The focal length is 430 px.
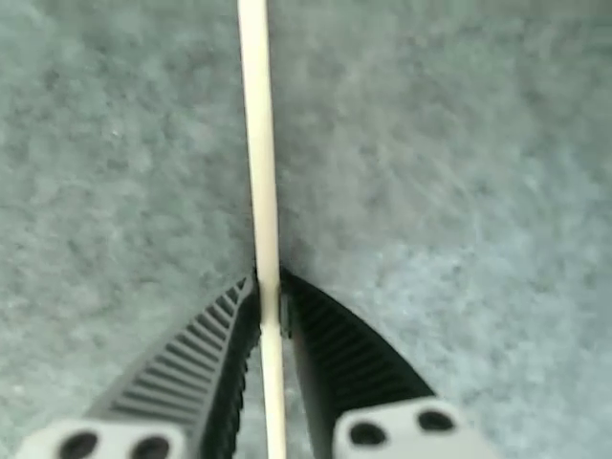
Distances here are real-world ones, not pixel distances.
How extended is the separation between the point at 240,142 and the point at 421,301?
6.4cm

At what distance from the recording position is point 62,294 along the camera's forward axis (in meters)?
0.123

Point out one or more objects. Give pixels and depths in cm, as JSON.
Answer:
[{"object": "single chopstick", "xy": [257, 144], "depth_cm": 10.3}]

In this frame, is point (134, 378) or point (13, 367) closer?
point (134, 378)

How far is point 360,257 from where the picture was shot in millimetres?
114

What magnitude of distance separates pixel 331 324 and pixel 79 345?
79 millimetres

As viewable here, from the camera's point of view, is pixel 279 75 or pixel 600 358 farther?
pixel 600 358

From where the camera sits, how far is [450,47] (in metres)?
0.094

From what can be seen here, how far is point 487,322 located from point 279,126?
0.256 feet

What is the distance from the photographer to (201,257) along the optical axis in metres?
0.116

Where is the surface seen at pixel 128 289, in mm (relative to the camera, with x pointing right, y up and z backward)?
(-49, -16, -121)

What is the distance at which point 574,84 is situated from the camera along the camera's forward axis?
9.6 centimetres

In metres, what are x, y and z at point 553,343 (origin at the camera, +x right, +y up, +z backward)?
(0.070, -0.032, -0.123)

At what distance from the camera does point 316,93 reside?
0.324 ft

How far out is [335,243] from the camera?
11.3 centimetres

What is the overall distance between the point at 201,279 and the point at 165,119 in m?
0.043

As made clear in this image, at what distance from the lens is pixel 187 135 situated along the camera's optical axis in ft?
0.339
